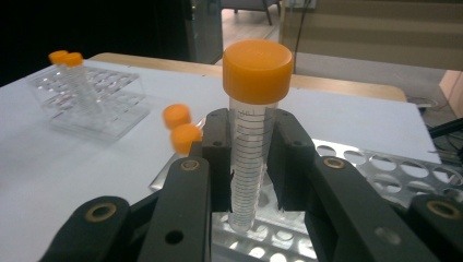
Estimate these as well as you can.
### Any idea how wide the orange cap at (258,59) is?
18 mm

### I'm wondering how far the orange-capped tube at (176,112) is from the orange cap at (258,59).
129 mm

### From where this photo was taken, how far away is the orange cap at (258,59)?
60 mm

